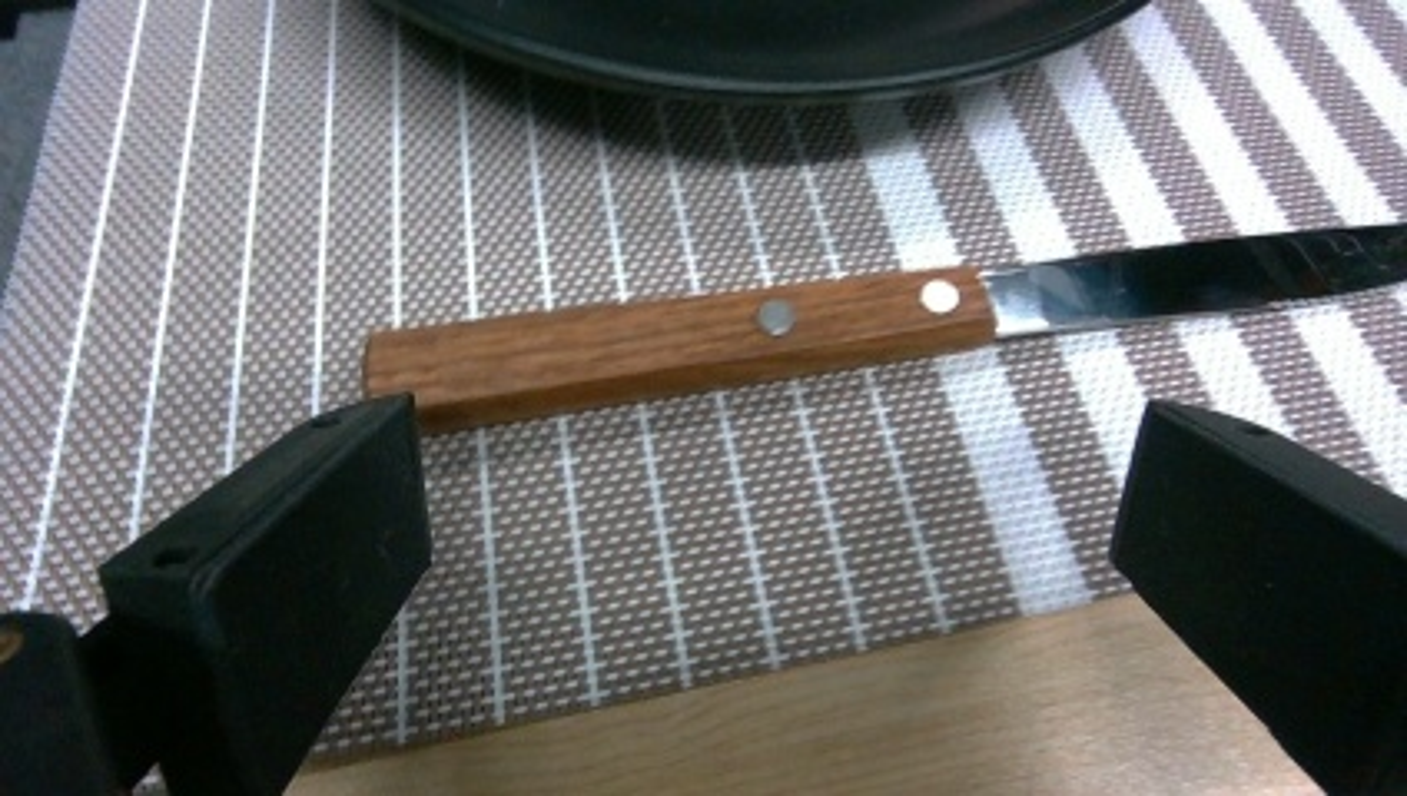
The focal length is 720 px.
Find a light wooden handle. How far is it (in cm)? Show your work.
Position in the image: (489, 373)
Endpoints: (366, 387), (991, 310)
Apparent size = sqrt((991 - 366)**2 + (387 - 310)**2) = 630 px
True size ~ 9.6 cm
Depth = focal length * true size / apparent size = 720 * 9.6 / 630 = 11.0 cm
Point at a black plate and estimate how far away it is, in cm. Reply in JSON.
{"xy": [715, 48], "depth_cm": 12.2}
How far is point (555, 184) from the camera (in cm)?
13.4
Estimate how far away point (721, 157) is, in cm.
13.8
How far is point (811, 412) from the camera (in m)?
0.117
